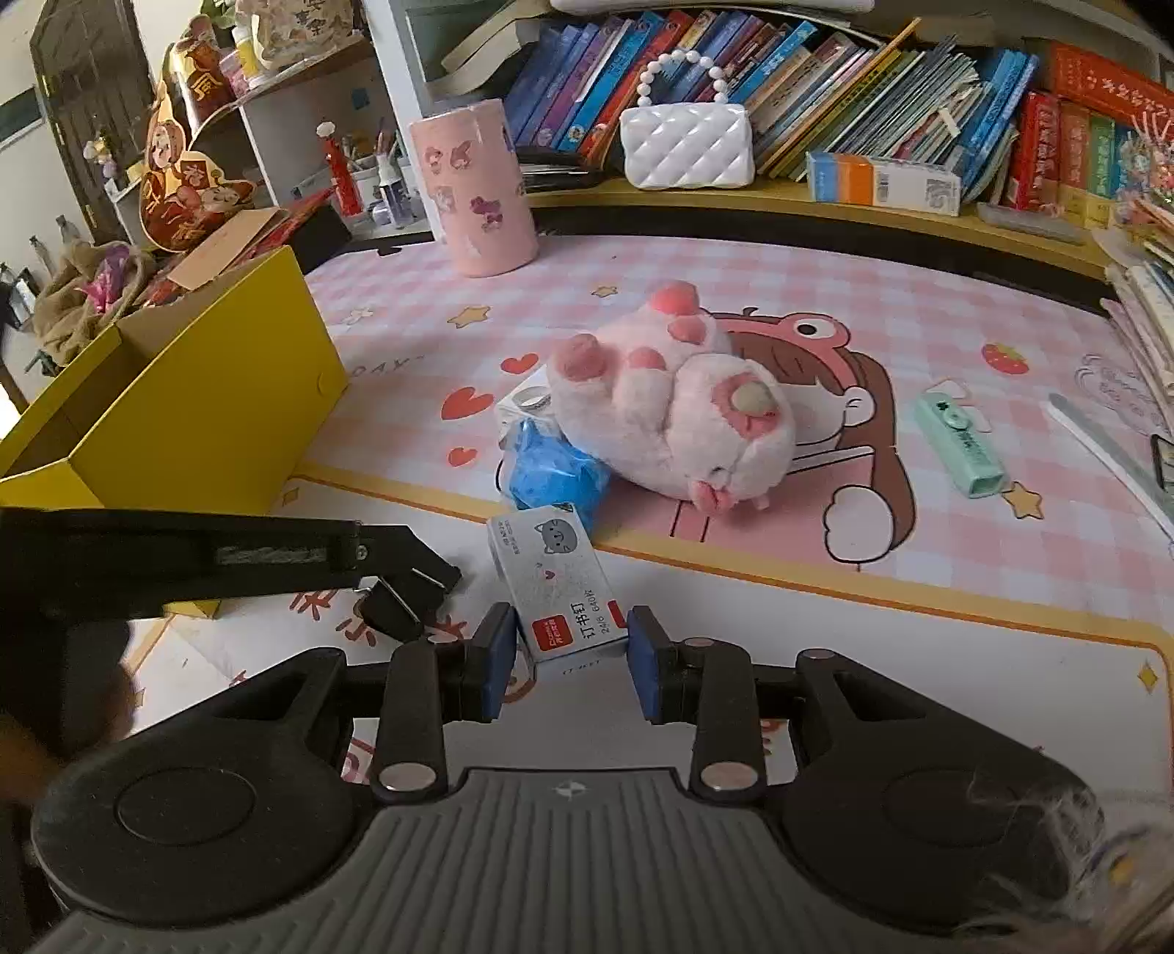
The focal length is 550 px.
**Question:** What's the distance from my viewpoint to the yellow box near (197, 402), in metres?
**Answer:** I'd estimate 0.245 m.

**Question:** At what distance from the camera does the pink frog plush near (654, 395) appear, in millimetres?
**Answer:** Roughly 211 mm from the viewpoint.

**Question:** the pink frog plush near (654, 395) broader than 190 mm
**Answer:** No.

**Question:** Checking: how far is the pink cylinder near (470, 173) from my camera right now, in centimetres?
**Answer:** Its depth is about 42.2 cm.

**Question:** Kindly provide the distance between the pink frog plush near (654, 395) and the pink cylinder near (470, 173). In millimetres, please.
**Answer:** ~341 mm

